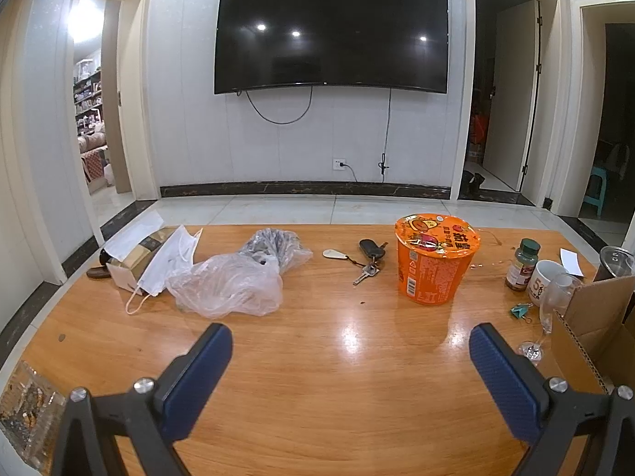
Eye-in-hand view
Q1. From the camera's view, the space between the face mask and the orange instant-noodle cup lies on which side of the face mask, left or right?
A1. Right.

Q2. To move the orange instant-noodle cup farther from the frame's centre, would a right or left pan of the camera help?
A2. Left.

Q3. Put a dot at the midpoint of the teal binder clip and the face mask: is the face mask to the dot's right or left?
A3. Left.

Q4. Should a rope on the small carton at x=133, y=261 be pulled leftwards to centre it in the frame?
A4. No.

Q5. Should someone behind the camera, looking the same way, grab the teal binder clip with their right or left hand to avoid reaching across their body?
A5. Right.

Q6. Which vertical rule-of-thirds line is the brown pill bottle at x=521, y=264 farther from: left or right?
A6. Left.

